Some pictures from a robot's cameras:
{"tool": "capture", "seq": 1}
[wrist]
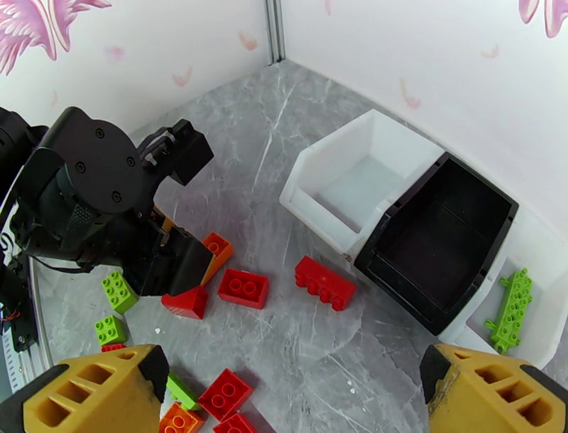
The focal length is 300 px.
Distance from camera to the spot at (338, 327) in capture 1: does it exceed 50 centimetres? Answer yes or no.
no
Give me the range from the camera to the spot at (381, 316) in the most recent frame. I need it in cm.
The camera is 29.8 centimetres from the spot at (381, 316) in the most recent frame.
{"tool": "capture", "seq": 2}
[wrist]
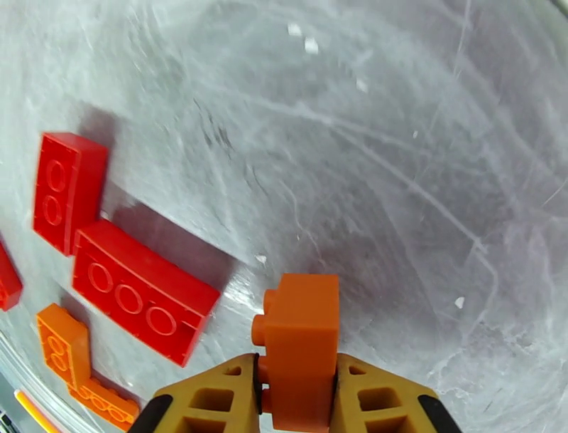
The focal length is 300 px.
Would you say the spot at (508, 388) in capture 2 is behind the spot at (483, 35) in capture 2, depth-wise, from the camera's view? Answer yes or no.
yes
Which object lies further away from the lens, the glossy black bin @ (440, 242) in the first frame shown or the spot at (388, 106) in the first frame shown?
The more distant is the spot at (388, 106) in the first frame shown.
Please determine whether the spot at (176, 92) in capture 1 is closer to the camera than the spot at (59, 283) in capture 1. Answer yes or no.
no
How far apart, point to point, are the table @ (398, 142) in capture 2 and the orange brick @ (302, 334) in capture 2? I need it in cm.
Straight line: 7.4 centimetres.
